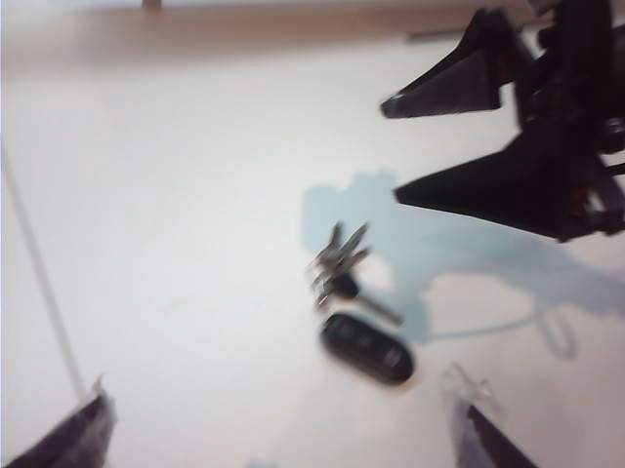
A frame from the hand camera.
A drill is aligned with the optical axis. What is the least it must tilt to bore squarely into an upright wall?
49°
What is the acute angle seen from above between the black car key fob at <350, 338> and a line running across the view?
27°
